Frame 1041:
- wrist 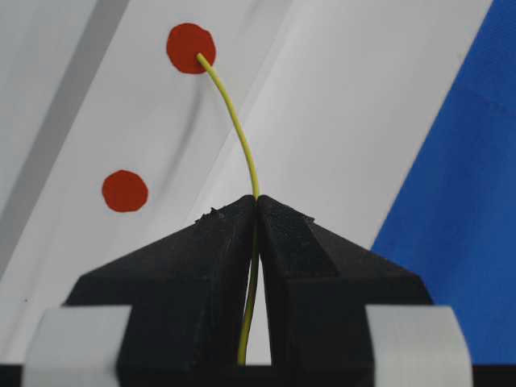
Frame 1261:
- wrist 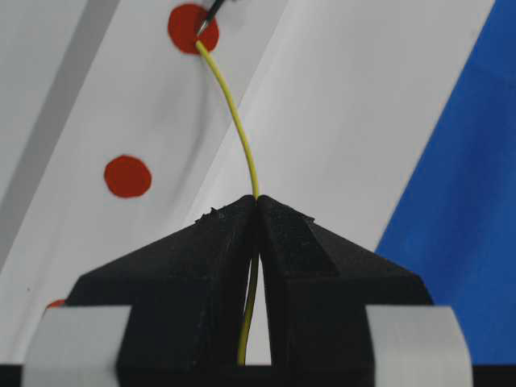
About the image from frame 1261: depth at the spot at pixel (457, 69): 22.4cm
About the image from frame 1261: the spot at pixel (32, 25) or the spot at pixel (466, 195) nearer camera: The spot at pixel (32, 25)
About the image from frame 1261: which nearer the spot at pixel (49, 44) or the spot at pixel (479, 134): The spot at pixel (49, 44)
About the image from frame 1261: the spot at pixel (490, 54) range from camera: 23.2cm
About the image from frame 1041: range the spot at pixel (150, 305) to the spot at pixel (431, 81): 19.7cm
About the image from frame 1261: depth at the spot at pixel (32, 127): 20.1cm
